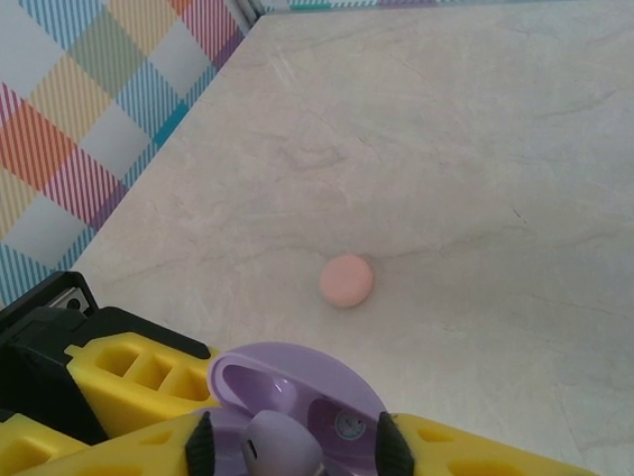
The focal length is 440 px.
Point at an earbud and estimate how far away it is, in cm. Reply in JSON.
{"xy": [283, 455], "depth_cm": 9.1}
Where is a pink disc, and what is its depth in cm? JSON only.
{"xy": [348, 275], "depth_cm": 39.1}
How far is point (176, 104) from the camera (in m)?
0.742
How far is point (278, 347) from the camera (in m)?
0.105
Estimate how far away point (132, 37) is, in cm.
65.3
